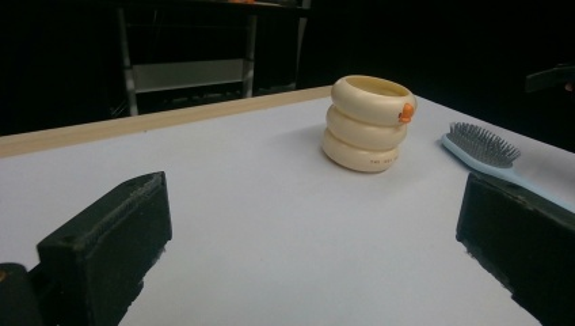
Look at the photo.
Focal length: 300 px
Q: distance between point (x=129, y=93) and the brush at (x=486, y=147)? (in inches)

61.1 inches

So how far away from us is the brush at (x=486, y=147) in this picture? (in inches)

About 17.3 inches.

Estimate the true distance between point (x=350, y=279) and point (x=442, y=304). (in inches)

Just about 2.8 inches.

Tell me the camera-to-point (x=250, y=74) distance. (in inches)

I'd estimate 74.4 inches.

